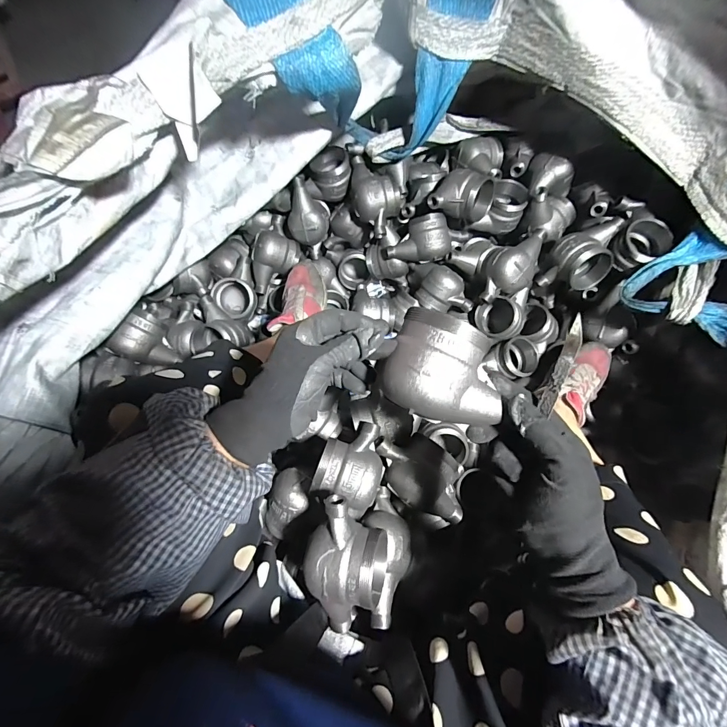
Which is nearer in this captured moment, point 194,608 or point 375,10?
point 194,608

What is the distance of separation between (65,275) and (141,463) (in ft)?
1.445

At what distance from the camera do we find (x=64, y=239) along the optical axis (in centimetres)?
42.4

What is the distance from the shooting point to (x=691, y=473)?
2.087 ft

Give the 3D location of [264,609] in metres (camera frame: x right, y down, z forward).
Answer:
(-0.105, 0.261, 0.392)

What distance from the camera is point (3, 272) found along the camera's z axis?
36.1 cm

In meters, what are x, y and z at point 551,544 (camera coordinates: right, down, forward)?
(0.140, 0.135, 0.275)

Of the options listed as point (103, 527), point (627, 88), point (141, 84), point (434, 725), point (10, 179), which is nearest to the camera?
point (103, 527)

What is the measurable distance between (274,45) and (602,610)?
64.0 centimetres

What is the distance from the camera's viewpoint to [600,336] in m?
0.673

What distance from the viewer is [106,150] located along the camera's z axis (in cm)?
39.3

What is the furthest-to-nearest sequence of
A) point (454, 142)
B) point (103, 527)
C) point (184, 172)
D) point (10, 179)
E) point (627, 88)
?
point (454, 142)
point (184, 172)
point (627, 88)
point (10, 179)
point (103, 527)

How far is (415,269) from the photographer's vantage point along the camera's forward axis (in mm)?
775

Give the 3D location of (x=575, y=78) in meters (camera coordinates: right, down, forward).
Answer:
(0.317, -0.427, 0.553)

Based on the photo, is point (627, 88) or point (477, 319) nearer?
point (627, 88)

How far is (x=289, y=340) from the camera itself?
0.301 meters

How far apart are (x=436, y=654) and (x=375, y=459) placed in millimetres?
207

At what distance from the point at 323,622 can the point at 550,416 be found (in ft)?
1.132

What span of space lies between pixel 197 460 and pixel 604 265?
71.8 centimetres

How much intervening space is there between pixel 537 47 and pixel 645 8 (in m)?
0.136

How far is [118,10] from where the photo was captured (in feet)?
4.813

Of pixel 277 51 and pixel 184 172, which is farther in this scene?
pixel 184 172

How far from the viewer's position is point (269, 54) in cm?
44.3
